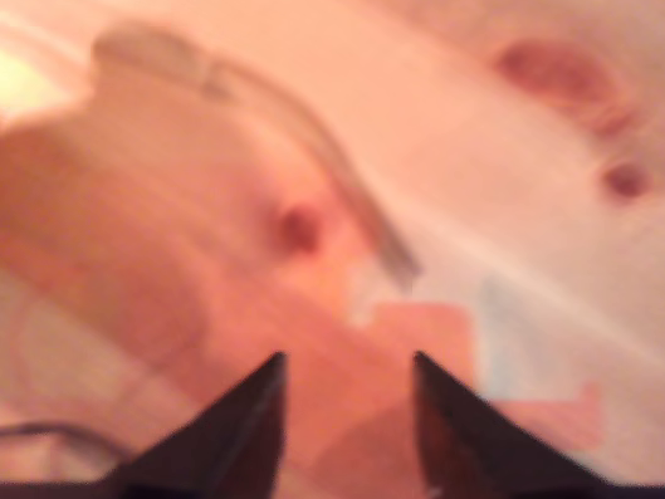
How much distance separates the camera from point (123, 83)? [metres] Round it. 0.19 m
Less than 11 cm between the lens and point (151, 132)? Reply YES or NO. NO
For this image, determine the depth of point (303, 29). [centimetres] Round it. 19 cm
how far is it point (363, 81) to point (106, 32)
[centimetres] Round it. 9 cm
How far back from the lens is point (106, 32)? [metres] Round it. 0.19 m
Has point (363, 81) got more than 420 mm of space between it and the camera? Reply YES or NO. NO
